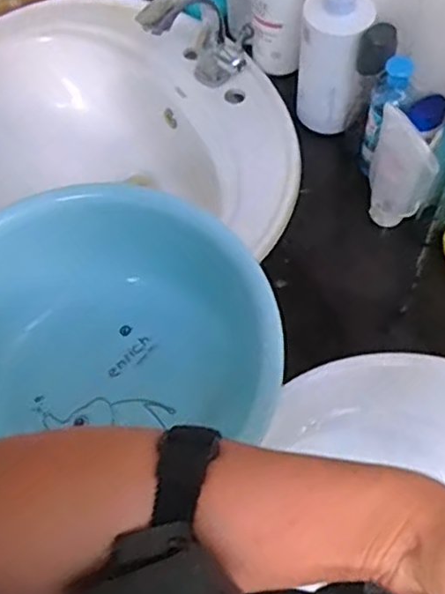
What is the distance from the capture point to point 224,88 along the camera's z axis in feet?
2.862

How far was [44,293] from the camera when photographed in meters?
0.680

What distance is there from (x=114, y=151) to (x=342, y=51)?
0.391 metres

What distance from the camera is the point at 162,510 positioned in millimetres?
295

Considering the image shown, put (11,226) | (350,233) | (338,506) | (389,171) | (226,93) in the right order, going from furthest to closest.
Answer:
(226,93)
(350,233)
(389,171)
(11,226)
(338,506)

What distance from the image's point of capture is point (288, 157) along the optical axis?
80.5 centimetres

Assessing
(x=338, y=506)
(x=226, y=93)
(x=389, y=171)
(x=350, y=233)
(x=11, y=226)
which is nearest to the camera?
(x=338, y=506)

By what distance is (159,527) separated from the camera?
0.288 m

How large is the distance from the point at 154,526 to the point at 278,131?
62.5 cm

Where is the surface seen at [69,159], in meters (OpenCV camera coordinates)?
(-0.218, -0.197, 0.950)

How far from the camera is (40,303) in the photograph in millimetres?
683

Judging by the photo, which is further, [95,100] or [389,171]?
[95,100]

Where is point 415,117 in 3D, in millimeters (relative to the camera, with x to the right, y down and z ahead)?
(217, -202, 717)

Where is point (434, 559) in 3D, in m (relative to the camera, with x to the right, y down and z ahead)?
(0.082, 0.101, 0.250)

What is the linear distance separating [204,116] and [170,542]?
69.8 centimetres

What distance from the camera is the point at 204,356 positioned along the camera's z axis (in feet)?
2.169

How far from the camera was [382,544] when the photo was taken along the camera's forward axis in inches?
10.97

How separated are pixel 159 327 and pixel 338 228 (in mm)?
251

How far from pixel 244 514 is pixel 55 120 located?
746mm

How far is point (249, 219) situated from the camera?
0.781 metres

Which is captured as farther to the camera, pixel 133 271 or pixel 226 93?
pixel 226 93

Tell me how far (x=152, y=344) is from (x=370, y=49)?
15.47 inches

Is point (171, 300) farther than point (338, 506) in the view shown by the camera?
Yes
